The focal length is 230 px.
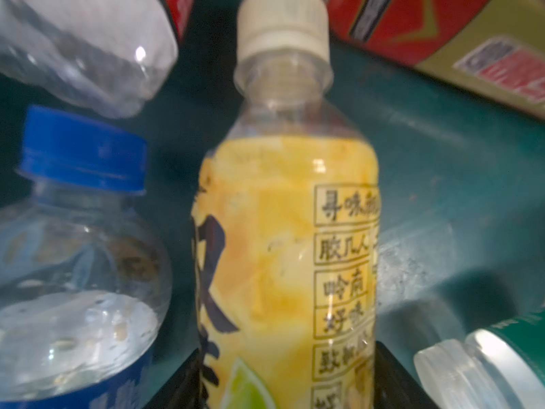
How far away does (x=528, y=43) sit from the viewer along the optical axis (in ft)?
0.220

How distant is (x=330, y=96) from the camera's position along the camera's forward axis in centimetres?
10.3

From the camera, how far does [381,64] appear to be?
0.328ft

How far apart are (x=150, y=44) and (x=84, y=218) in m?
0.048

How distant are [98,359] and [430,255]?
5.30 inches

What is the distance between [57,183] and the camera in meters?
0.069

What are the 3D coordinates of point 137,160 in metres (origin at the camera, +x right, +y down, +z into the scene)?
(-0.043, -0.013, 0.077)

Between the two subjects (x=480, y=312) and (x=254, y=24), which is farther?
(x=480, y=312)

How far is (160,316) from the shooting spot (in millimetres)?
82

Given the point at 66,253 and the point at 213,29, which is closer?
the point at 66,253

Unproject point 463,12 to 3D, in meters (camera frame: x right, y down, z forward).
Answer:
(0.053, -0.049, 0.066)

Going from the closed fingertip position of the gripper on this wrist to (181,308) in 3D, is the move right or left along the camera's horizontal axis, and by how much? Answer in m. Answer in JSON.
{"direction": "left", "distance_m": 0.050}

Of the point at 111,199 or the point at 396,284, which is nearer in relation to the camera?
the point at 111,199

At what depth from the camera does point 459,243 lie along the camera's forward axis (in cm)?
10.4

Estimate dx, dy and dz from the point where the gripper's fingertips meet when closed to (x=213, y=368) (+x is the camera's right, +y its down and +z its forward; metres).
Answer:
(-0.020, -0.017, -0.029)

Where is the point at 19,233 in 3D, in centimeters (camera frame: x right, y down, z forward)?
(-6.8, 0.7, 6.5)

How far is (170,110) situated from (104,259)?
66mm

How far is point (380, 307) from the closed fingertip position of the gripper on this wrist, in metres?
0.055

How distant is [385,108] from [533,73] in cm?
4.5

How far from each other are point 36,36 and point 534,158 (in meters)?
0.173

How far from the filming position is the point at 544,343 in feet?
0.260

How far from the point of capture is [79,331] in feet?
0.216

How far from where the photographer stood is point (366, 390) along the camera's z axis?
6.2cm

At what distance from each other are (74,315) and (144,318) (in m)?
0.018

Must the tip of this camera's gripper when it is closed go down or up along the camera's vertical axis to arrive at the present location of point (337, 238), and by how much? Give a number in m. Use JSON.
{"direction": "up", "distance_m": 0.051}
